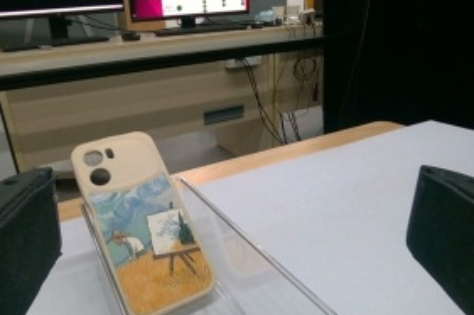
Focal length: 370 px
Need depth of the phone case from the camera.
It's roughly 30.1 cm from the lens.
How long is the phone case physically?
Best guess, 16.8 cm.
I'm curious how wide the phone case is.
roughly 7.9 cm
